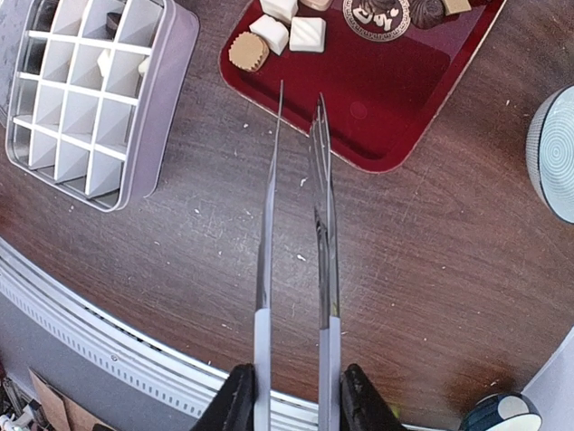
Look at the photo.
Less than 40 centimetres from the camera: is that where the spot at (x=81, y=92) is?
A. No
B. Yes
B. Yes
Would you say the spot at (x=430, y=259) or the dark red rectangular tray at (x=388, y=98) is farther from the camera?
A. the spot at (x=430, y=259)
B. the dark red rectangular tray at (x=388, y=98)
A. the spot at (x=430, y=259)
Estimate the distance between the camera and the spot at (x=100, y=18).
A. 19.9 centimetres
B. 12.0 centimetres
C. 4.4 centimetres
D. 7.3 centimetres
A. 19.9 centimetres
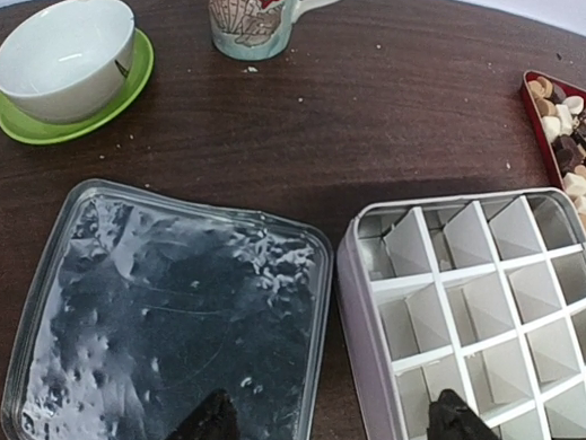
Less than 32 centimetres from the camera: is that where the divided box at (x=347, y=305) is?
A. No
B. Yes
B. Yes
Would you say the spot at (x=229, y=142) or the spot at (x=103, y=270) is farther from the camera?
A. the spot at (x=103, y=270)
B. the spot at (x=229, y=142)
B. the spot at (x=229, y=142)
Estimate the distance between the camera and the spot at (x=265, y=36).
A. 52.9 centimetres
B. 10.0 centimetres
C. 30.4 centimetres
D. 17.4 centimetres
C. 30.4 centimetres
